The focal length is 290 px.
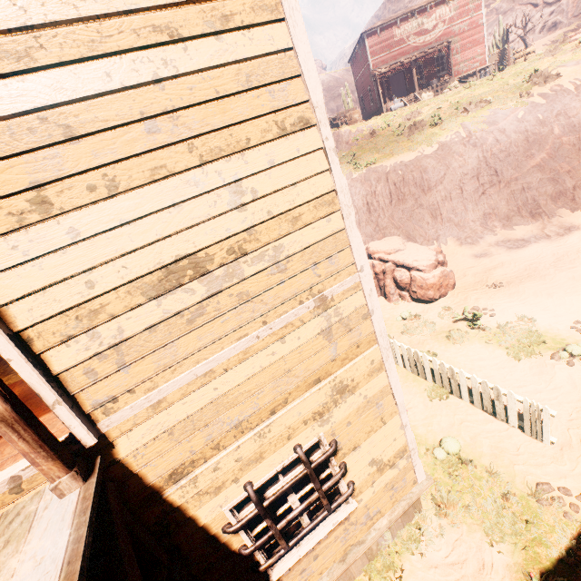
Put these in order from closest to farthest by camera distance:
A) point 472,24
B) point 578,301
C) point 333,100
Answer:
point 578,301 → point 472,24 → point 333,100

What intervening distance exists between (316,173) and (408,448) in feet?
14.3

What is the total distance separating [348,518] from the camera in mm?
4332

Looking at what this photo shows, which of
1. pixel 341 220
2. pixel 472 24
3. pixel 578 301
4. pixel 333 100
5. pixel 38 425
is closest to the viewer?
pixel 38 425

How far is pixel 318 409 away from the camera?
3.62m

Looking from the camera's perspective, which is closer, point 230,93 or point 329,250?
point 230,93

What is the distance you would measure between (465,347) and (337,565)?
660 cm

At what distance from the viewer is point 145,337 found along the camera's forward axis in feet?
8.39

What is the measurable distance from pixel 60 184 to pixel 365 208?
54.8 feet

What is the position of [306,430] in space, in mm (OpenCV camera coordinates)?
(198, 1745, 3613)

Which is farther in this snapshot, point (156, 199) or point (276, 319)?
point (276, 319)

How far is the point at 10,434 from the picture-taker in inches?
78.2

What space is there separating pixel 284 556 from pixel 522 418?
5.72m

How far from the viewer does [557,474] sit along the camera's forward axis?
17.2 feet

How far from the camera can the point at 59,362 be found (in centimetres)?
231

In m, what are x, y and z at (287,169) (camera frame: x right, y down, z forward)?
(-0.03, -1.18, 2.82)

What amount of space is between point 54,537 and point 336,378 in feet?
9.14

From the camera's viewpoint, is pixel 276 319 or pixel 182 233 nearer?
pixel 182 233

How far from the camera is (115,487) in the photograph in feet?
8.14

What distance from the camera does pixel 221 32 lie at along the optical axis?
2.34 metres

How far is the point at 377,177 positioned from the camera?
17000 mm

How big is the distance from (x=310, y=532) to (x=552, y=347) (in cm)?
765

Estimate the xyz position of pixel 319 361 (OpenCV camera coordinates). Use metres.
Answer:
(0.34, 0.85, 3.47)
